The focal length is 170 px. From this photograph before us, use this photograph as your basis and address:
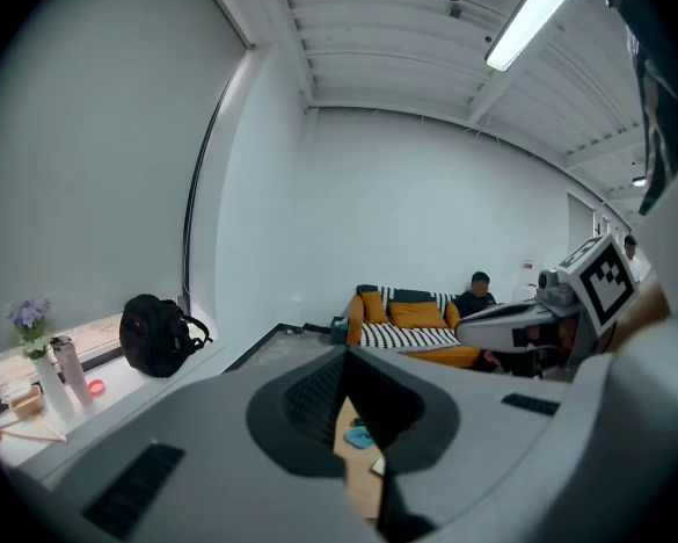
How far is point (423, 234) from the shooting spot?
5.573 ft

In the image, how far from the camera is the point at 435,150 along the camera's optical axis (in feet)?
5.110

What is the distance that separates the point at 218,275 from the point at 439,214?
203.2 centimetres

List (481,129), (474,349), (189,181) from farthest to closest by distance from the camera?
1. (481,129)
2. (474,349)
3. (189,181)

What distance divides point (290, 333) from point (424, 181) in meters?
2.205

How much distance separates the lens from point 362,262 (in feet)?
5.916

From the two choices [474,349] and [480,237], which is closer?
[474,349]

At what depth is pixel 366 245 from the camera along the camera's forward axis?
5.822ft

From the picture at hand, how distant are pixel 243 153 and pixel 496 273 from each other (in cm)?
268.4

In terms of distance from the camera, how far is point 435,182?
161.0 cm

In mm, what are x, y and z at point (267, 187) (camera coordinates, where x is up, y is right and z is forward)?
(668, -578, 1259)

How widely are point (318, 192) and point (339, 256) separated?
0.732 metres

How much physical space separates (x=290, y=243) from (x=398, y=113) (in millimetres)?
1982

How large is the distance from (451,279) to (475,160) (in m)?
1.448

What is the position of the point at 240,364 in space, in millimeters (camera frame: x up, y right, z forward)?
(-746, -783, 1205)

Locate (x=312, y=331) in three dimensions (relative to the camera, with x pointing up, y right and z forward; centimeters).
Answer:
(-69.1, -30.8, 195.9)

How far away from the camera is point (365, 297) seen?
1698 mm

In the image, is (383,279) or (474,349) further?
(383,279)

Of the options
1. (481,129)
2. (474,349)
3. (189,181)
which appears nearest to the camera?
(189,181)

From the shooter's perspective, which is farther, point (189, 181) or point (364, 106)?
point (364, 106)

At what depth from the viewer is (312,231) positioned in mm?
1809

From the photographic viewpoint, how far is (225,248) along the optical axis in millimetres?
950

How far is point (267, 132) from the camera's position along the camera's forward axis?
1061 mm
